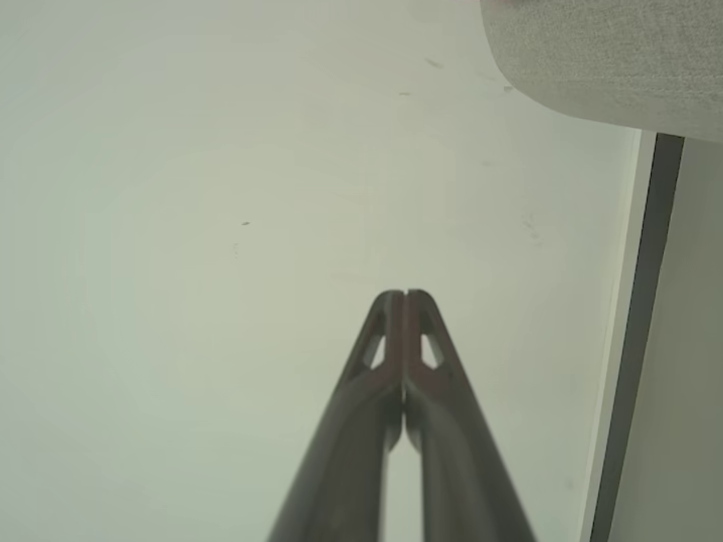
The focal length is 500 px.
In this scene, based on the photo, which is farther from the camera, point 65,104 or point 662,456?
point 662,456

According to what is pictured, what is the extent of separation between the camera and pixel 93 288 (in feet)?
2.264

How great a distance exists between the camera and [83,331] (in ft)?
2.341

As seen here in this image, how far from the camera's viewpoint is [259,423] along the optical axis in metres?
0.781

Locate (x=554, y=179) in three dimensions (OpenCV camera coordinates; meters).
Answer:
(0.258, -0.123, 0.632)

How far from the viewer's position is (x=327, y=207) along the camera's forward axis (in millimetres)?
653

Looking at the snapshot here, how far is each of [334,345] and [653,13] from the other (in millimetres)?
600

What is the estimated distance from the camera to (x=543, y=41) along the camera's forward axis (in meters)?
0.315

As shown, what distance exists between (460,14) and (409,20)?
5.9 centimetres

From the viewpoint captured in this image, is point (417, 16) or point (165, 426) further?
point (165, 426)

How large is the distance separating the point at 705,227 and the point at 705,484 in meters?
0.360

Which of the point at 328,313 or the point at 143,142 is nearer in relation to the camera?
the point at 143,142

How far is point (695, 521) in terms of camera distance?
24.85 inches

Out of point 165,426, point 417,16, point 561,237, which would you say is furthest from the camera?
point 165,426

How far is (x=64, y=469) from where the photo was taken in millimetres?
802

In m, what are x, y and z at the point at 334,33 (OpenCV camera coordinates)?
(-0.030, -0.271, 0.576)

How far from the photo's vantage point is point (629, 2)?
207mm

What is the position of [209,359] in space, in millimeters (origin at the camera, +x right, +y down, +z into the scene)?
(-219, 130, 737)

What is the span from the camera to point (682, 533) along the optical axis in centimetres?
65.7

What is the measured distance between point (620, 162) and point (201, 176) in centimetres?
54.4

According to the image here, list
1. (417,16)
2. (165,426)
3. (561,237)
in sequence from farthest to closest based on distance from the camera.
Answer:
(165,426) > (561,237) > (417,16)

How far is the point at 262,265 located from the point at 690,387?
0.629m

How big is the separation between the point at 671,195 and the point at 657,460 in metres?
0.422
